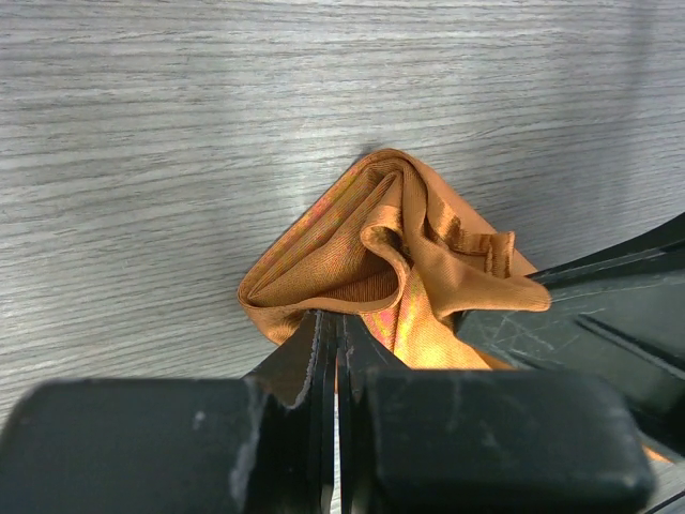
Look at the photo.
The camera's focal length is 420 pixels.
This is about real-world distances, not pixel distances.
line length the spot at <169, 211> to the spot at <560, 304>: 122 mm.
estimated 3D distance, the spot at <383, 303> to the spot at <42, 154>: 106 mm.
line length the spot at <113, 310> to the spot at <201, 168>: 51 mm.
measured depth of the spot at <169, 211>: 128 mm.
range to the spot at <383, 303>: 135 mm.
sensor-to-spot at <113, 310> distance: 129 mm.
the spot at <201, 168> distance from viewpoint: 128 mm.
